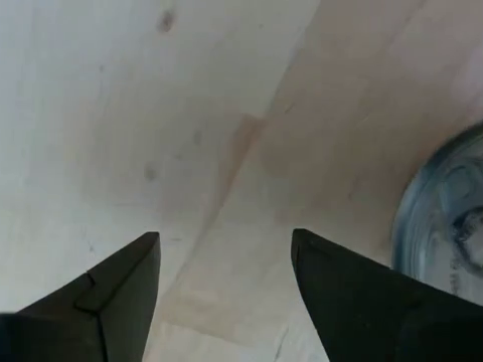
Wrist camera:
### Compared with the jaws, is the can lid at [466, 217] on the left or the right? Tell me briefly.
My answer: right.

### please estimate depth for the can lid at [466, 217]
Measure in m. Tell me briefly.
I'd say 0.111 meters.

